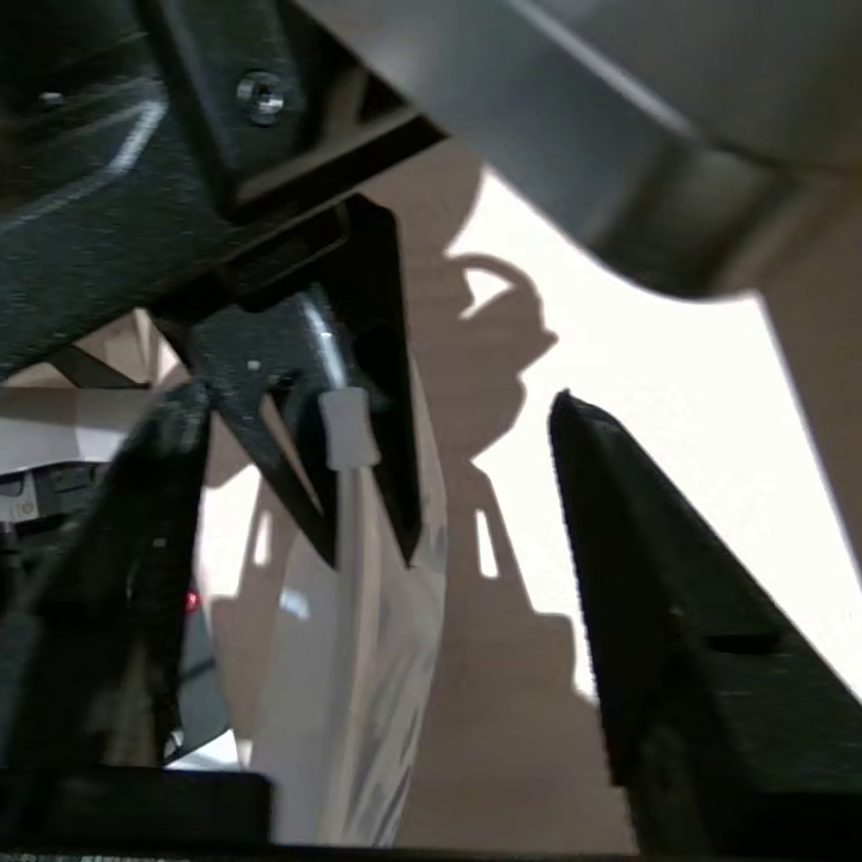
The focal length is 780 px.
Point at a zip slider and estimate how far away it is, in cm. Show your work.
Position in the image: (350, 430)
Edges: (341, 388), (355, 468)
Size in the image = √((355 - 341)² + (468 - 388)²) = 81 px
Actual size ≈ 1.4 cm
Distance from the camera = focal length · actual size / size in the image = 780 · 1.4 / 81 = 13.5 cm
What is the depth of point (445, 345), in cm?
26.7
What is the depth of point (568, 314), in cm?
26.5
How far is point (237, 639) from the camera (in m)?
0.261
